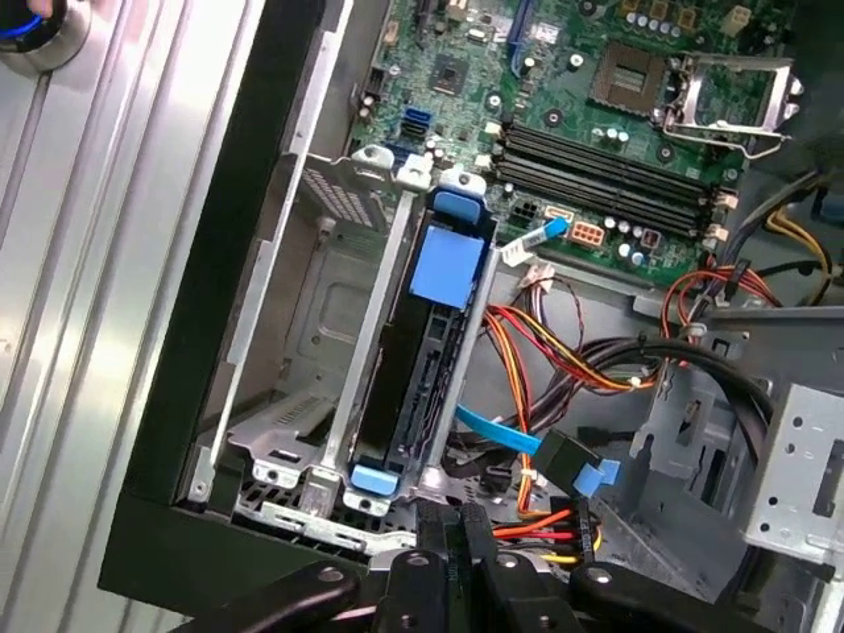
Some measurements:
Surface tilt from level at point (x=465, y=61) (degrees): 3
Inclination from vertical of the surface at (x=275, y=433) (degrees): 0
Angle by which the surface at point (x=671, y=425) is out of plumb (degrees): 90
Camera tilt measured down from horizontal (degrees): 89
